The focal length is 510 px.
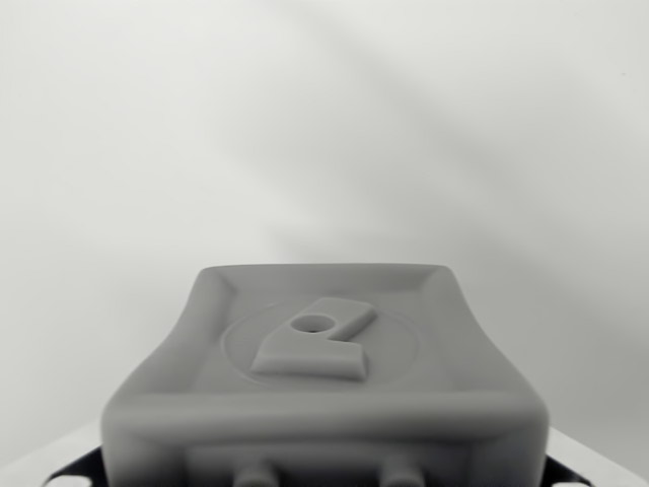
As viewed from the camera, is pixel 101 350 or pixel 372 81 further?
pixel 101 350

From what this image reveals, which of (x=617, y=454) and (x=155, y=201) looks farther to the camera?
(x=617, y=454)

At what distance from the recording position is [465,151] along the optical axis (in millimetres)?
159

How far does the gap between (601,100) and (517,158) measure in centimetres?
2.9

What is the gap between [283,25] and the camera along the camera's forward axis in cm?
15.0

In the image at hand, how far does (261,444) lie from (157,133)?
0.378 feet

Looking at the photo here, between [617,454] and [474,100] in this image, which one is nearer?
[474,100]

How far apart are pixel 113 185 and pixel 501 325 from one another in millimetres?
135

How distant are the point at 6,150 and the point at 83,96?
31 mm

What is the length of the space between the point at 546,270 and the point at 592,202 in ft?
0.08

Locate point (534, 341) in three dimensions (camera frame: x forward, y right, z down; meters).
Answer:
(0.177, 0.069, 0.033)

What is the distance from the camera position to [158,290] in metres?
0.17

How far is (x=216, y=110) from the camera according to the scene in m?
0.16

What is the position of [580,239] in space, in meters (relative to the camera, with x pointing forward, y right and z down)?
(0.167, 0.080, -0.002)

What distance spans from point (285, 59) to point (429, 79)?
43mm

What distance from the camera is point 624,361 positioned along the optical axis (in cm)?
17.9

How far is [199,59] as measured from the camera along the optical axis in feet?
0.50

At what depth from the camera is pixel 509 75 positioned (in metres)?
0.15

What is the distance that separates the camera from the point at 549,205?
164 millimetres

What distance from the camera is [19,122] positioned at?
158 millimetres

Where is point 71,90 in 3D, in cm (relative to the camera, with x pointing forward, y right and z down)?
(15.5, -7.8, -4.6)
